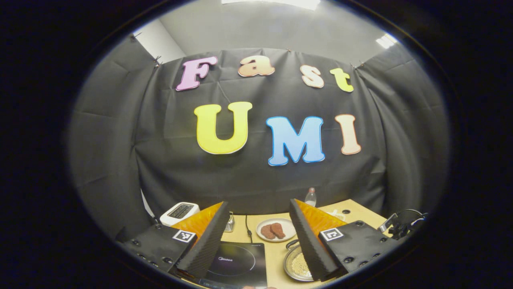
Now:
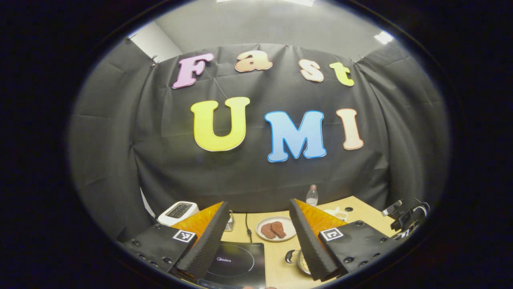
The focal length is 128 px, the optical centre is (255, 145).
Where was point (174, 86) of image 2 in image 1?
[177, 88]
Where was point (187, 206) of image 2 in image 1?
[189, 206]
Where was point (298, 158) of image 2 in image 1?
[298, 162]
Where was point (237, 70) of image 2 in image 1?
[240, 75]
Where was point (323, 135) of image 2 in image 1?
[322, 140]
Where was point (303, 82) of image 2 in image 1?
[303, 88]
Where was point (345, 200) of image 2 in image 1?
[343, 203]
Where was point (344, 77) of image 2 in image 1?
[344, 83]
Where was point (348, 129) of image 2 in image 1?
[347, 134]
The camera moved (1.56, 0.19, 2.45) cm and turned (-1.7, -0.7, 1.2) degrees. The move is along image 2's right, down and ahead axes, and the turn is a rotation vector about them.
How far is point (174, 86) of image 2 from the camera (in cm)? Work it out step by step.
Same point in image 1: (177, 88)
Lens distortion: too large to triangulate
Estimated depth ≈ 73.9 cm
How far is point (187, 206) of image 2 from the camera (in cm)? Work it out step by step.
Same point in image 1: (189, 206)
Lens distortion: too large to triangulate
Estimated depth ≈ 53.1 cm
